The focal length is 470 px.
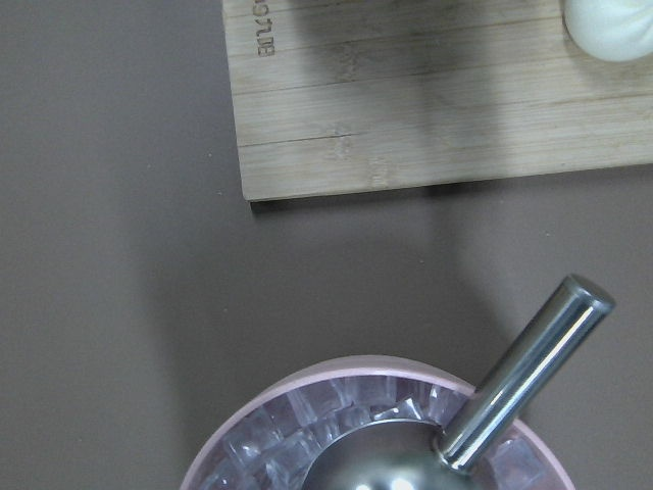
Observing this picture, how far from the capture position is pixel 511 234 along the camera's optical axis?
11.55 inches

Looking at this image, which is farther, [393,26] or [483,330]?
[483,330]

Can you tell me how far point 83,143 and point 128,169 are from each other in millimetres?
35

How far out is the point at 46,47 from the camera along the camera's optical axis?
30.8 centimetres

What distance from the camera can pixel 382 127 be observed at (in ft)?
0.91

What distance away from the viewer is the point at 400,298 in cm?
30.3

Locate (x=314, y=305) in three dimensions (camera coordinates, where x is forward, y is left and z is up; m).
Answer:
(0.309, 0.009, -0.041)

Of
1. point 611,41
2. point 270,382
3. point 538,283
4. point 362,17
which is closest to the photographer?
point 611,41

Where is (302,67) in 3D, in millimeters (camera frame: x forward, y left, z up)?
(279, 15, 104)

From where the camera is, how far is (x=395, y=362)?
9.19 inches

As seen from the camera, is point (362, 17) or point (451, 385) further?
point (362, 17)

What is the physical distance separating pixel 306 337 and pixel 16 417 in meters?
0.22

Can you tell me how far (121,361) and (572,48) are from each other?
344 millimetres

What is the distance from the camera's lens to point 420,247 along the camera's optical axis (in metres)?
0.30

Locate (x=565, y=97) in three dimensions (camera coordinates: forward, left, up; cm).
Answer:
(26.9, -13.6, 8.3)

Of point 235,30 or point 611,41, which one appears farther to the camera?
point 235,30

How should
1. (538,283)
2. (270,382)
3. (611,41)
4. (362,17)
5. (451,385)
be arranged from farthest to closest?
(270,382) > (538,283) > (362,17) > (611,41) > (451,385)

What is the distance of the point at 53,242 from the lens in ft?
1.05

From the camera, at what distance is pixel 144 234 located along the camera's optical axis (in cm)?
31.4

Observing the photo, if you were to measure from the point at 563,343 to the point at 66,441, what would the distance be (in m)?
0.33

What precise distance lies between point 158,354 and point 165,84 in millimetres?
180

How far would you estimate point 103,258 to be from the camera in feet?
1.04

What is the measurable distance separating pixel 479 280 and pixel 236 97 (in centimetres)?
18.8
